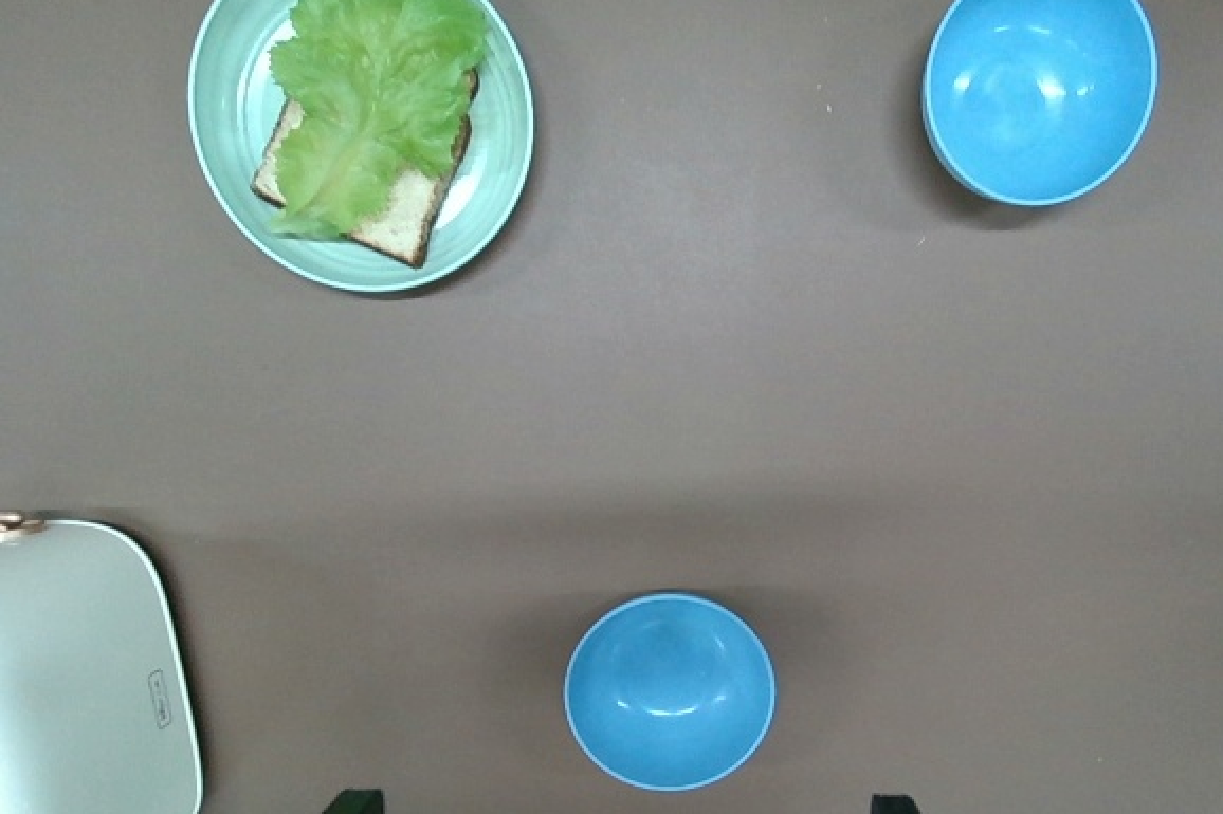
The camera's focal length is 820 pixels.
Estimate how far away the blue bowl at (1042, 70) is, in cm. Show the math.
True span ≈ 13.0 cm
Edge pixels: (923, 95), (1154, 95)
Span in the image = 1154 - 923 = 231 px
Depth = focal length × true span / span in the image = 820 × 13.0 / 231 = 46.1 cm
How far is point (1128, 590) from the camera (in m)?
0.575
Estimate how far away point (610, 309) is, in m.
0.526
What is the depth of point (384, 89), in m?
0.470
